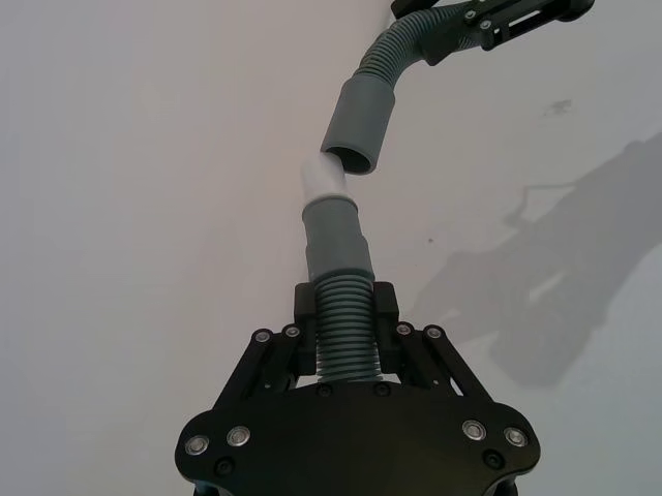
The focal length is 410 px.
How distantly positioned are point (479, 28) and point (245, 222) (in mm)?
292

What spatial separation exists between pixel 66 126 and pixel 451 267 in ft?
1.293

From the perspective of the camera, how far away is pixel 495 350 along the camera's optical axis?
30.2 cm

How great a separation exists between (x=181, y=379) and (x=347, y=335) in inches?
10.24

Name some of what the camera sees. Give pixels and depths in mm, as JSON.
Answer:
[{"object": "plain cuff", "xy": [359, 128], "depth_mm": 171}]

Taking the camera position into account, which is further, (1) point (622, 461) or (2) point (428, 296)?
(2) point (428, 296)

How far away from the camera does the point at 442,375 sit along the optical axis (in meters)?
0.119

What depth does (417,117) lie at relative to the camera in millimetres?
528

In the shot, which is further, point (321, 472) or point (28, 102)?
point (28, 102)

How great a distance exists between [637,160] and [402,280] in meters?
0.215

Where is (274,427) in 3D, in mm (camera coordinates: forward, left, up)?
(94, 13, -41)

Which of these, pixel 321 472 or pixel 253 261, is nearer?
pixel 321 472

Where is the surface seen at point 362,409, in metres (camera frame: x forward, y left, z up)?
(0.097, -0.008, -0.038)

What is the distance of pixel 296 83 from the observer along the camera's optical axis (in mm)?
478

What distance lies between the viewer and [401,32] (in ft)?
0.623

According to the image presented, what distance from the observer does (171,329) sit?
352mm

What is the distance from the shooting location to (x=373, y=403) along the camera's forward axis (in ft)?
0.324

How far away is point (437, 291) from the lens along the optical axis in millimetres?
359
